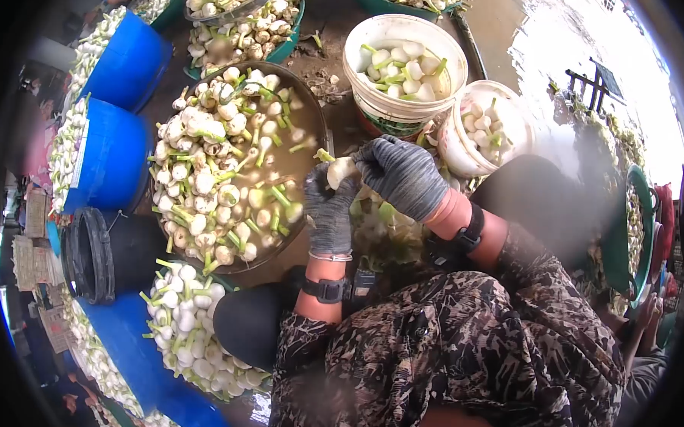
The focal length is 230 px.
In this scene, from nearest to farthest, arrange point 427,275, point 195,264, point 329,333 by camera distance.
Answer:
point 329,333
point 427,275
point 195,264

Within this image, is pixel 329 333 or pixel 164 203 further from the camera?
pixel 164 203

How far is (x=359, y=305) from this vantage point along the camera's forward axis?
344 mm

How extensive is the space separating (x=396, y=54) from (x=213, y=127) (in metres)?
0.515

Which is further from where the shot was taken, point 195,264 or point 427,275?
point 195,264

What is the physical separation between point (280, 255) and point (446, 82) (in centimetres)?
77.8

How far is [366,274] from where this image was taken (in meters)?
0.338

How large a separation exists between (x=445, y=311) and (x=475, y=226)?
0.118 m

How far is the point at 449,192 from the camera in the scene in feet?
0.943

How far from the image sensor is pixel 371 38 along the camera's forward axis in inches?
18.75

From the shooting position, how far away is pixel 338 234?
0.313m

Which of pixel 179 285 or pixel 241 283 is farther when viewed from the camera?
pixel 241 283

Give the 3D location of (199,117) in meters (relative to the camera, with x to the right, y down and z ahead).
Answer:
(-0.350, -0.237, 0.458)

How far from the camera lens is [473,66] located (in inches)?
27.01

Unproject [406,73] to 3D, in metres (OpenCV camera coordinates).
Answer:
(0.163, -0.355, 0.497)

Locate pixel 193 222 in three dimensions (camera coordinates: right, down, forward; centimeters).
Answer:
(-38.1, 2.3, 51.2)

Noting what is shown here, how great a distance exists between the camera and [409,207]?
28.2 centimetres

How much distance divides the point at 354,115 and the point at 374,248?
0.432 meters

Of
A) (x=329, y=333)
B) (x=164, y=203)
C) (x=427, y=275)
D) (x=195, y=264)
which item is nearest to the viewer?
(x=329, y=333)

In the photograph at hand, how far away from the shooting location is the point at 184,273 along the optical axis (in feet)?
1.808

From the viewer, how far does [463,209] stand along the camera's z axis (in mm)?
275

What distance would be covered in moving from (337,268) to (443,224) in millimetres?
158

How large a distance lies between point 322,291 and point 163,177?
545 millimetres
